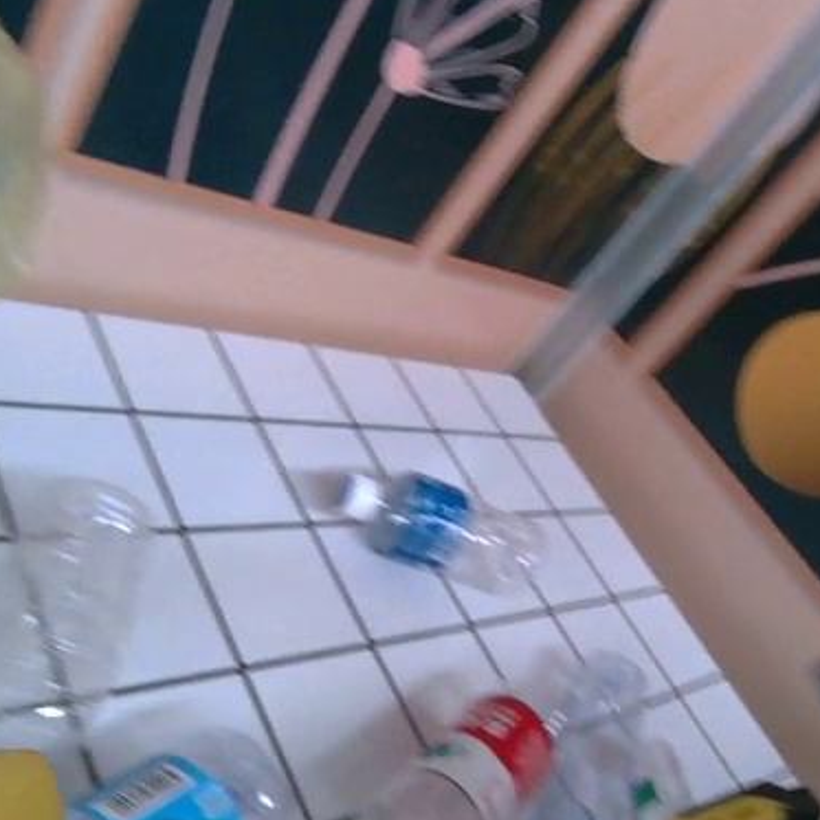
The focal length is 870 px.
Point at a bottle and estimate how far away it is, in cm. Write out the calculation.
Pixel: (423, 519)
Opposite edges: (427, 566), (454, 487)
Size in pixels = √((454 − 427)² + (566 − 487)²) = 83 px
Real size ≈ 6.0 cm
Depth = focal length × real size / size in pixels = 870 × 6.0 / 83 = 62.9 cm
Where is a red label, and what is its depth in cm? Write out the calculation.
Pixel: (502, 722)
Opposite edges: (479, 702), (546, 778)
Size in pixels = √((546 − 479)² + (778 − 702)²) = 101 px
Real size ≈ 5.8 cm
Depth = focal length × real size / size in pixels = 870 × 5.8 / 101 = 50.0 cm
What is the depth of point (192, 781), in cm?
35.7
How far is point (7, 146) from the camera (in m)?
0.200
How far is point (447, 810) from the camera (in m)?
0.447
